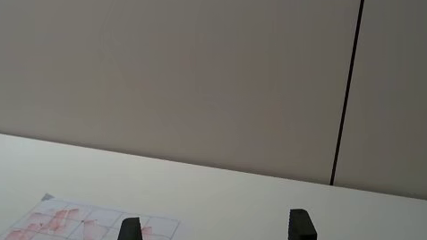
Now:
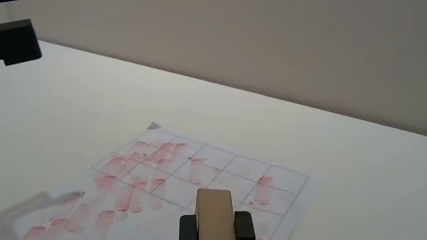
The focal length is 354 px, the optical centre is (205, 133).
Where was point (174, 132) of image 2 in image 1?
[66, 199]
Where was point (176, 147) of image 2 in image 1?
[69, 213]
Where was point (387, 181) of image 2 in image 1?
[236, 215]
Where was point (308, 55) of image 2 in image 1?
[174, 123]
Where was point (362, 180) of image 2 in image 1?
[219, 218]
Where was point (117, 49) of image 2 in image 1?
[4, 125]
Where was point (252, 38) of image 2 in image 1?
[129, 112]
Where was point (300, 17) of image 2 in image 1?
[163, 95]
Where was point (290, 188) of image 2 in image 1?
[165, 233]
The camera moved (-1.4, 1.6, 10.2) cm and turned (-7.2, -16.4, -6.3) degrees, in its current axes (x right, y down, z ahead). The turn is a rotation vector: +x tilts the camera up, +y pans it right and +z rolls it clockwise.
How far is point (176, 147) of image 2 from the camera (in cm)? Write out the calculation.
Match in image 1: (69, 213)
Lens distortion: small
Corrected for the turn = (69, 213) rotated by (7.2, 16.4, 6.3) degrees = (173, 155)
Shift in y = 155 - 147 = 8 px, too small to triangulate
Estimated depth ≈ 38.6 cm
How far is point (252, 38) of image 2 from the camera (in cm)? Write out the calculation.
Match in image 1: (129, 112)
Lens distortion: small
Corrected for the turn = (129, 112) rotated by (7.2, 16.4, 6.3) degrees = (236, 65)
Shift in y = 65 - 38 = 27 px
Pixels from centre = 65 - 133 = -68 px
Depth = (focal length × move down - pixels from centre × move ahead) / shift = (354 × 1.6 - (-68) × 10.2) / 27 = (566.4 - (-693.6)) / 27 = 1260 / 27 = 46.7 cm
